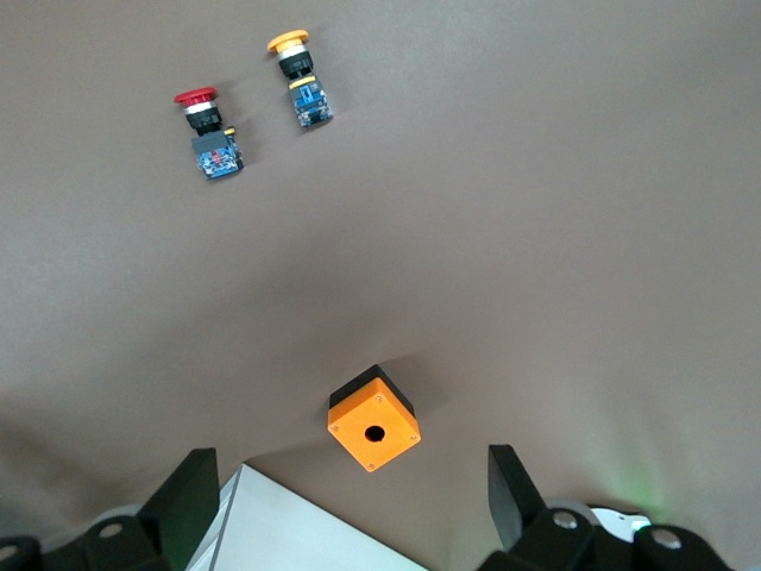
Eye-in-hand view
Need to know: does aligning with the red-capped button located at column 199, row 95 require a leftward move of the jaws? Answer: yes
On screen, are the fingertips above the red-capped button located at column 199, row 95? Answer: No.
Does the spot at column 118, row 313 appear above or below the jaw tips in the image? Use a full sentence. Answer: In the image, the spot at column 118, row 313 is above the jaw tips.
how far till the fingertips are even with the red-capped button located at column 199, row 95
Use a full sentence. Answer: The gripper's remaining advance to be level with the red-capped button located at column 199, row 95 is 26.9 cm.
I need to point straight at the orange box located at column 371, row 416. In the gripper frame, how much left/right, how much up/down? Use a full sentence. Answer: In gripper coordinates, pointing the fingers straight at the orange box located at column 371, row 416 calls for a shift of 0.1 cm to the right and 11.4 cm down.
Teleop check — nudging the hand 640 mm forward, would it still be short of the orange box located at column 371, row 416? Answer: no
